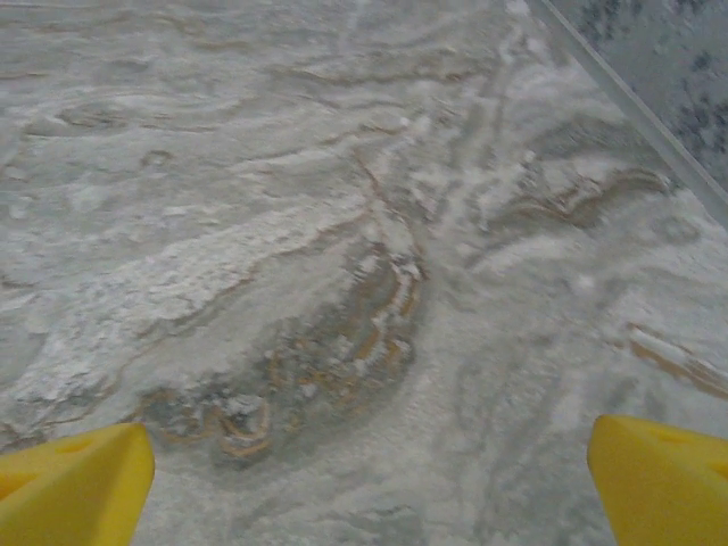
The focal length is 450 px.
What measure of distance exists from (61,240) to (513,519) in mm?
208

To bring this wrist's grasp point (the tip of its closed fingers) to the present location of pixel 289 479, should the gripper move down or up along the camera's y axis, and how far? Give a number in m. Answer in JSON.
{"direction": "down", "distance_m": 0.031}

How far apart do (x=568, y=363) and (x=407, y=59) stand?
0.185 metres

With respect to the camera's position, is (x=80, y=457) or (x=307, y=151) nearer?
(x=80, y=457)

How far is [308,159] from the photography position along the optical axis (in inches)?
8.38

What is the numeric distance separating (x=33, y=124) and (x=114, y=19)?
0.095 meters

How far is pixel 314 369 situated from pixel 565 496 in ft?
0.302

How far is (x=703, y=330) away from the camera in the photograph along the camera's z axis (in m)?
0.166

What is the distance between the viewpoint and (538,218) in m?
0.193

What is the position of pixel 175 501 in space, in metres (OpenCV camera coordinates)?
(-0.061, 0.073, 0.141)

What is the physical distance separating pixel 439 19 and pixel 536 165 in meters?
0.126

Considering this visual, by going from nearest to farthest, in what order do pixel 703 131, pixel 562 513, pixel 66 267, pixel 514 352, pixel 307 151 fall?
1. pixel 562 513
2. pixel 514 352
3. pixel 66 267
4. pixel 307 151
5. pixel 703 131

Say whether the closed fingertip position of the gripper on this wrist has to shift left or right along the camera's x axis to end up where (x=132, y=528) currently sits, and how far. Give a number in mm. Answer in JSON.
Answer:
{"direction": "left", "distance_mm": 48}

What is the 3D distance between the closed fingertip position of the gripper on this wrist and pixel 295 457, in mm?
64

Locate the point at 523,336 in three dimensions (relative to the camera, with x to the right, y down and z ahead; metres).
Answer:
(0.059, 0.023, 0.166)

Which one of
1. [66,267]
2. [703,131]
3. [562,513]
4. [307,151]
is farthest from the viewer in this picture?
[703,131]

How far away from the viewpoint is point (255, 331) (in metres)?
0.169

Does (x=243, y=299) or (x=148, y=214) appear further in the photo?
(x=148, y=214)

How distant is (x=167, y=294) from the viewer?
0.584ft

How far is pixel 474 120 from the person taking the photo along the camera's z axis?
224mm

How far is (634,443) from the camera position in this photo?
8.0 centimetres

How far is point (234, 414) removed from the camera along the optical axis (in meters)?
0.154

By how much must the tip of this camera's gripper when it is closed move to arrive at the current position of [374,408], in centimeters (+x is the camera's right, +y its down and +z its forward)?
(0.2, 1.2, 6.1)

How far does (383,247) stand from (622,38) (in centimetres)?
25.0

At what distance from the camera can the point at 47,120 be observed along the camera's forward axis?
0.758 ft

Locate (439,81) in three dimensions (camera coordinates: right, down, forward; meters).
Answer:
(0.040, -0.104, 0.240)

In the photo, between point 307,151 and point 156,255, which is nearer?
point 156,255
